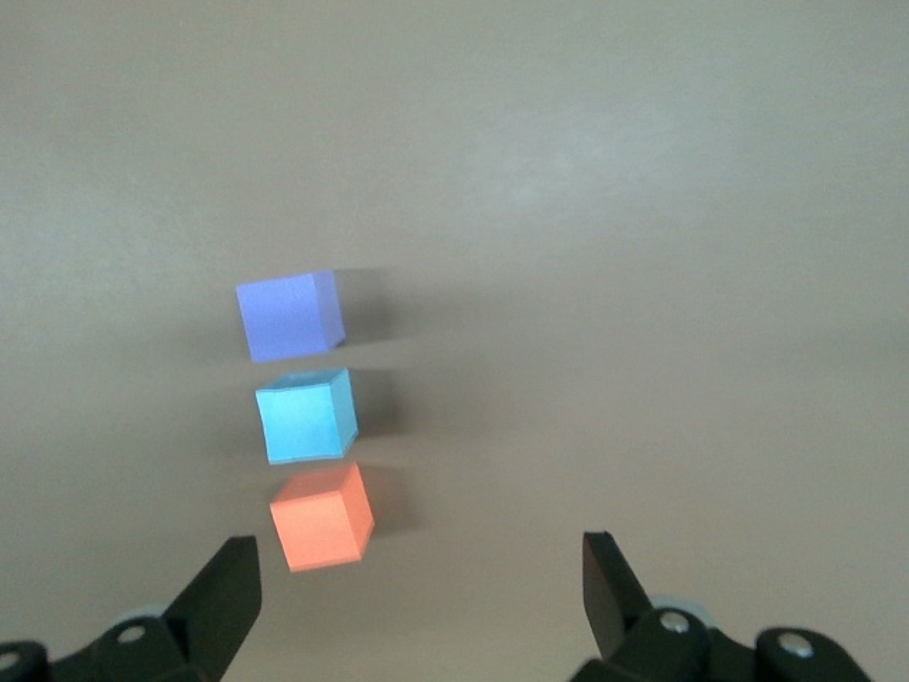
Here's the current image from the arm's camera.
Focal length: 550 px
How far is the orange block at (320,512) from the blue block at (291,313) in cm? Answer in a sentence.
It comes to 16.5 centimeters.
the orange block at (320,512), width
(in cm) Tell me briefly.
Roughly 8.3 centimeters.
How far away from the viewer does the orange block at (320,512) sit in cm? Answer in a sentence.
It's about 44.9 centimeters away.
